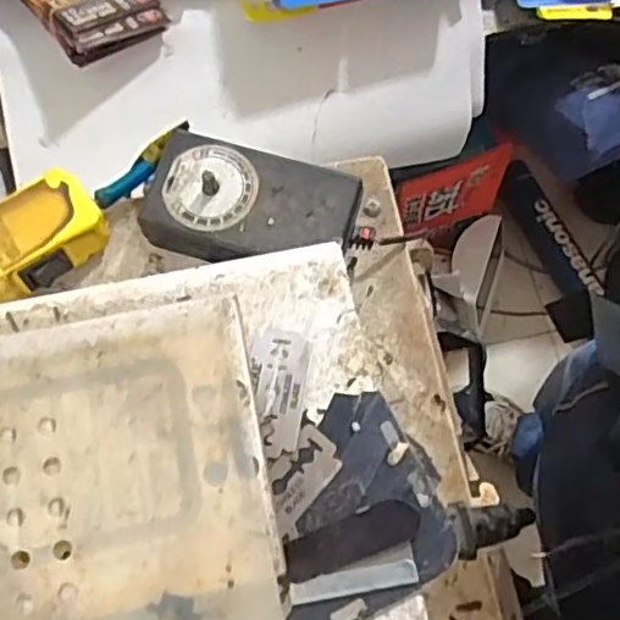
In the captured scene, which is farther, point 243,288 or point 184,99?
point 184,99

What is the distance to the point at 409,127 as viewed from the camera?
0.920m

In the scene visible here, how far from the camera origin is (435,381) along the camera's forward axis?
32.5 cm

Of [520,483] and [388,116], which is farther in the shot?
[520,483]

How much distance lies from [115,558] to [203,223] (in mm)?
164

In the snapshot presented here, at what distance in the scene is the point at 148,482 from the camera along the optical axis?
0.186 meters

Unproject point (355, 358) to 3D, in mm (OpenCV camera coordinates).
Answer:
(16, 16, 249)

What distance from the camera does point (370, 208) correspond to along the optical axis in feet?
1.140

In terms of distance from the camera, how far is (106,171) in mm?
897

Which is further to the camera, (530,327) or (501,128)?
(530,327)

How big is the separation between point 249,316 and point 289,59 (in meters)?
0.688

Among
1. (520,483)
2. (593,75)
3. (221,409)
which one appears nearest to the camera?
(221,409)

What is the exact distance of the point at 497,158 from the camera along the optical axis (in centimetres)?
110.6

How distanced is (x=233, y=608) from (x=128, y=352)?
2.74 inches

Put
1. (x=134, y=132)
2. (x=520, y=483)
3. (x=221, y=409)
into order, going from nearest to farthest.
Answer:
(x=221, y=409) < (x=134, y=132) < (x=520, y=483)

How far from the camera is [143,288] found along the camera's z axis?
25.7 cm

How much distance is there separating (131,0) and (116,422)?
2.429 feet

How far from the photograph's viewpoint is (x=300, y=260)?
26.0 centimetres

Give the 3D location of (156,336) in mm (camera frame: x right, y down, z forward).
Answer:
(-41, 7, 196)

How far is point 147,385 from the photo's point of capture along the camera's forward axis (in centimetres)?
19.3

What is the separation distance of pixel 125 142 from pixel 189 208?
24.39 inches

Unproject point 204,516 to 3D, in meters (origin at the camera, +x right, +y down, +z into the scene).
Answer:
(-0.026, 0.051, 0.184)

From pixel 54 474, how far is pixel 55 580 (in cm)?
2.5
